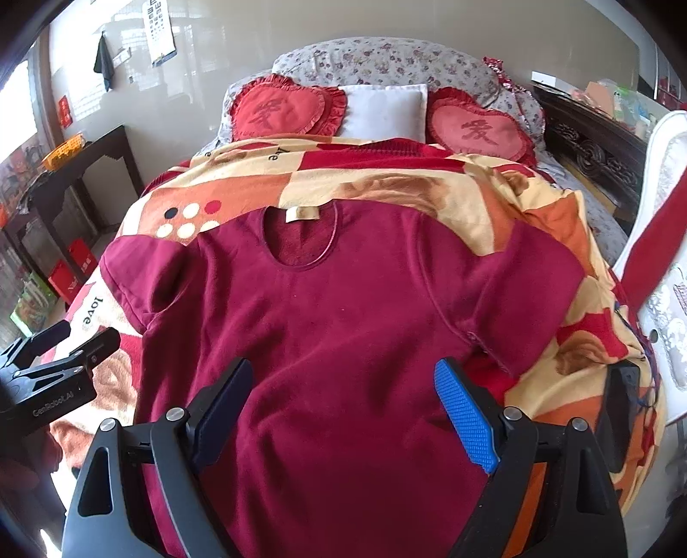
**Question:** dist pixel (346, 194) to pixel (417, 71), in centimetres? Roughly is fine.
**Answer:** 77 centimetres

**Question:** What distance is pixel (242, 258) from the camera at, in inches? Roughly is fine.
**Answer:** 13 inches

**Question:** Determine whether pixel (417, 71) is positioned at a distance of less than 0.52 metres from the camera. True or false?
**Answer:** false

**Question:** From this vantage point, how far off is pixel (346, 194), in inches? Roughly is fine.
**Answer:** 14 inches

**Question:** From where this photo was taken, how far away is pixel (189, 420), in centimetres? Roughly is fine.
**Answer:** 7 centimetres

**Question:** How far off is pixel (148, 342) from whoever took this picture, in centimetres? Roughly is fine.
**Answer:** 22 centimetres

